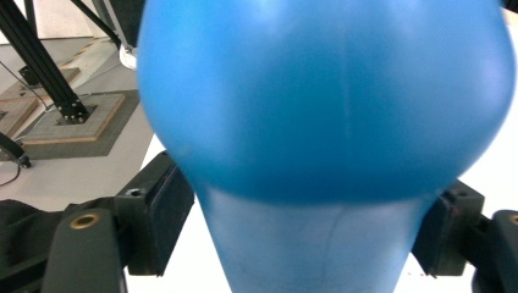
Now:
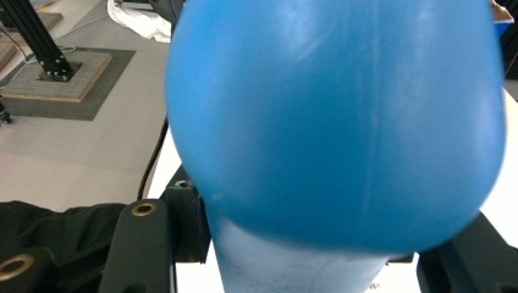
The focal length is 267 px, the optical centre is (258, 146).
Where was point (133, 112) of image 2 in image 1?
[147, 143]
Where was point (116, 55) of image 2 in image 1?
[128, 95]
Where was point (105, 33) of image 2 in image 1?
[118, 78]
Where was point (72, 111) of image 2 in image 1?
[88, 149]
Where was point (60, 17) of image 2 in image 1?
[78, 71]
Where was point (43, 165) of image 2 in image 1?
[59, 203]
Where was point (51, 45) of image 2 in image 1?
[69, 92]
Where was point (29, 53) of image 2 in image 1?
[50, 103]
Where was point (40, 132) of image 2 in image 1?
[58, 172]
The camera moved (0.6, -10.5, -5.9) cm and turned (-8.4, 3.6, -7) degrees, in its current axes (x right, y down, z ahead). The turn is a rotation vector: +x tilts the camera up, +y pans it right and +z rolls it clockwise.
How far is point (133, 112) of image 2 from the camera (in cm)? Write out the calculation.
Same point in image 1: (147, 143)
Lens distortion: small
Corrected for the turn = (147, 143) rotated by (8.4, -3.6, 7) degrees = (128, 88)
Parallax in y = 88 - 112 = -24 px
Pixels from centre = 88 - 146 = -58 px
Depth = (focal length * move down - pixels from centre * move ahead) / parallax = (267 * (-10.5) - (-58) * (-5.9)) / (-24) = (-2803.5 - 342.2) / (-24) = -3145.7 / (-24) = 131.1 cm
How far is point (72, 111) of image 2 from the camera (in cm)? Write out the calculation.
Same point in image 1: (88, 149)
Lens distortion: small
Corrected for the turn = (88, 149) rotated by (8.4, -3.6, 7) degrees = (64, 86)
Parallax in y = 86 - 111 = -25 px
Pixels from centre = 86 - 146 = -60 px
Depth = (focal length * move down - pixels from centre * move ahead) / parallax = (267 * (-10.5) - (-60) * (-5.9)) / (-25) = (-2803.5 - 354) / (-25) = -3157.5 / (-25) = 126.3 cm
